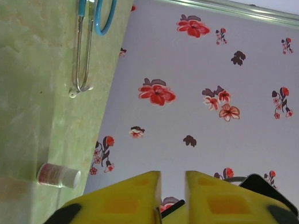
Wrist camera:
Q: How long is the small white cylinder @ column 58, row 175, as best you can tell in centimetres?
A: 5.5 cm.
Q: What's the depth to the small white cylinder @ column 58, row 175 in centimetres?
A: 30.7 cm.
Q: Calculate the distance from the small white cylinder @ column 58, row 175 to the blue stethoscope @ column 92, row 22. [centimetres]
A: 25.1 cm.
Q: How much is the width of the small white cylinder @ column 58, row 175 in centimetres?
A: 2.8 cm.
